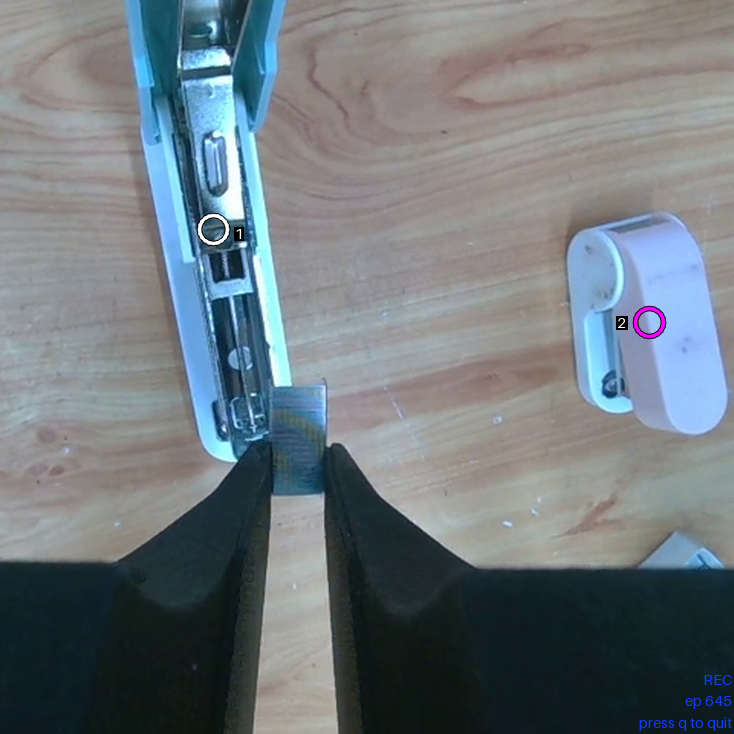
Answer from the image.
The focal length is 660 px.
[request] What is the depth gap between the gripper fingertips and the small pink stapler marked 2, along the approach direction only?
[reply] About 0.053 m along the axis.
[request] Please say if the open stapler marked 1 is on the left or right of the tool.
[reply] That's left.
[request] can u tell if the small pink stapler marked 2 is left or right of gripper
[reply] Right for the small pink stapler marked 2.
